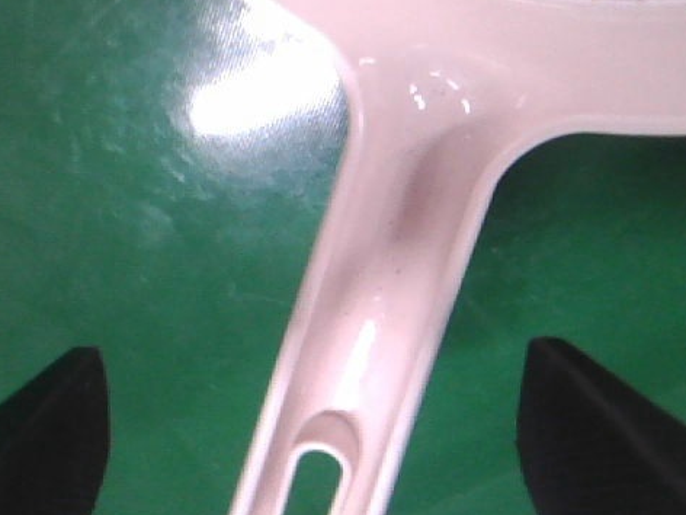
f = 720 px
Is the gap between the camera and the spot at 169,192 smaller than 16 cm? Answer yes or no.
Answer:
no
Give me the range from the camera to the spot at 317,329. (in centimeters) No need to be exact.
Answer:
It's roughly 14 cm from the lens.
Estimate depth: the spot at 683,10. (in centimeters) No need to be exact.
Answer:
The camera is 16 cm from the spot at 683,10.
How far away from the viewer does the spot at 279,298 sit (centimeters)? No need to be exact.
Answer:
About 24 cm from the camera.
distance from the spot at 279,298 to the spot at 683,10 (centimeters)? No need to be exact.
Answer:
Just about 14 cm.
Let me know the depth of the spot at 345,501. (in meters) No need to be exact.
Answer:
0.15 m or so.
